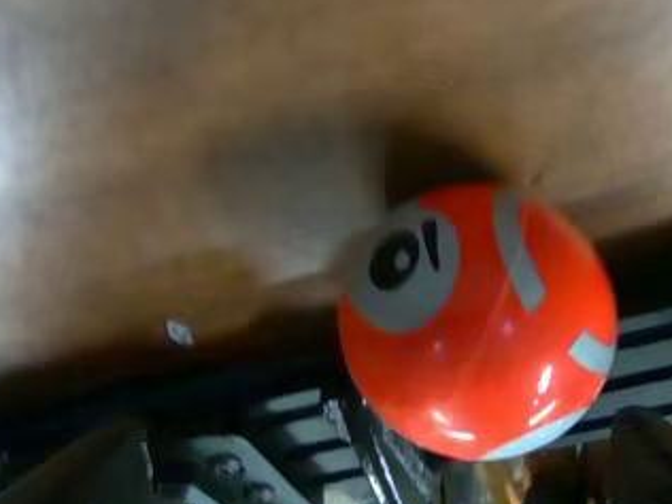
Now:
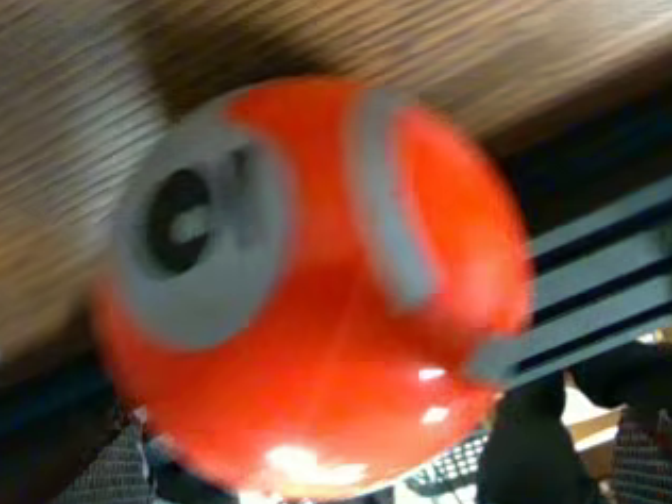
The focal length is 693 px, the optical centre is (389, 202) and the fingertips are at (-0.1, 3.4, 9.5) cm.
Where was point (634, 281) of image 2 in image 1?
out of view
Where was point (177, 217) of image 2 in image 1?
[397, 255]
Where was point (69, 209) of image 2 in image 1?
[289, 248]
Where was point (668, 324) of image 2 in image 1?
out of view
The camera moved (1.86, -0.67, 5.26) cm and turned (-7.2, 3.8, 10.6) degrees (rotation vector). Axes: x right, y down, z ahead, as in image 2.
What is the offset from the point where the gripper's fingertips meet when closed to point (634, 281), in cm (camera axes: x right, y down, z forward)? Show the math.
In image 1: out of view, so can't triangulate
Estimated depth ≈ 14.2 cm
Right of the camera = (x - centre x) × depth / focal length = (634 - 389) × 14.2 / 693 = 5.0 cm
Down from the camera = (y - centre y) × depth / focal length = (281 - 202) × 14.2 / 693 = 1.6 cm
Offset = (right, down, depth) - fingertips = (5.0, 1.6, 14.2) - (-0.1, 3.4, 9.5) = (5.1, -1.8, 4.7) cm
Between the fingers? no
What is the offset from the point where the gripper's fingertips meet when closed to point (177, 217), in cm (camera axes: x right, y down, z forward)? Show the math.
In image 1: (397, 255)
Lens distortion: small
With the camera's turn undone = (397, 255) rotated by (7.2, -3.8, -10.6) degrees = (353, 170)
Parallax in x = 353 - 177 = 176 px
Pixels from centre = 353 - 389 = -36 px
Depth = (focal length × move right - pixels from centre × move ahead) / parallax = (693 × 1.86 - (-36) × 5.26) / 176 = (1288.98 - (-189.36)) / 176 = 1478.34 / 176 = 8.4 cm
Right of the camera = (x - centre x) × depth / focal length = (177 - 389) × 8.4 / 693 = -2.6 cm
Down from the camera = (y - centre y) × depth / focal length = (217 - 202) × 8.4 / 693 = 0.2 cm
Offset = (right, down, depth) - fingertips = (-2.6, 0.2, 8.4) - (-0.1, 3.4, 9.5) = (-2.5, -3.2, -1.1) cm
Between the fingers? no
